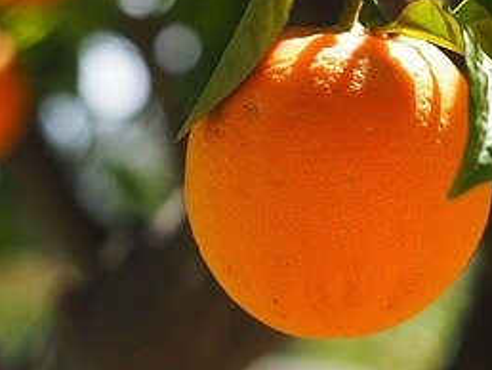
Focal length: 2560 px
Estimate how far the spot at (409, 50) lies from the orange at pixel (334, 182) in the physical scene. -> 1.6in
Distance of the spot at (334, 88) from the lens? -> 24.7in
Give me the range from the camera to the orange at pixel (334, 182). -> 24.5in
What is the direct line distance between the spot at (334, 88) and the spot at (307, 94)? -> 0.3in
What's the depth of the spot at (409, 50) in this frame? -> 25.2in
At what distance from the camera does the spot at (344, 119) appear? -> 24.6in
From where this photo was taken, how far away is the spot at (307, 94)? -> 24.6in
